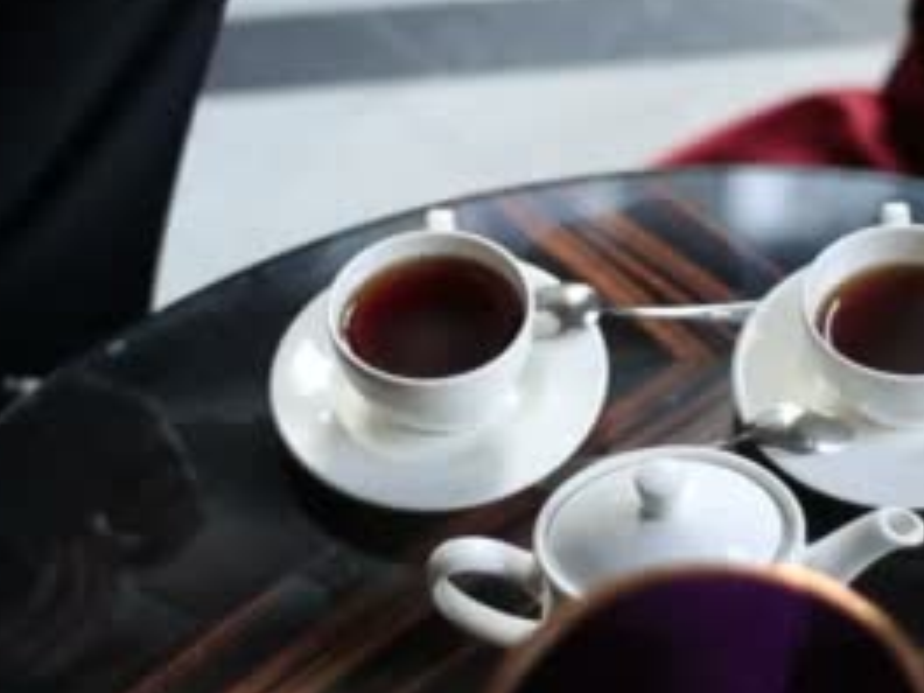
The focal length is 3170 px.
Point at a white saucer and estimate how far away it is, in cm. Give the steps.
Position in the image: (421, 453)
Endpoints: (278, 425), (600, 414)
Size in pixels = sqrt((600 - 278)^2 + (425 - 414)^2) = 322 px
Physical size ≈ 13.7 cm
Distance from the camera = focal length * physical size / size in pixels = 3170 * 13.7 / 322 = 134.9 cm
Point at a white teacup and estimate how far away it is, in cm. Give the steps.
Position in the image: (904, 253)
Endpoints: (894, 204), (911, 425)
Size in pixels = sqrt((911 - 894)^2 + (425 - 204)^2) = 222 px
Physical size ≈ 9.3 cm
Distance from the camera = focal length * physical size / size in pixels = 3170 * 9.3 / 222 = 132.8 cm
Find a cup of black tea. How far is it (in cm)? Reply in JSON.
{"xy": [904, 320], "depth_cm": 133.8}
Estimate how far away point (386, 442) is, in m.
1.350
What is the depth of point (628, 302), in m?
1.419
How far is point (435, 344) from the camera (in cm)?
134.7
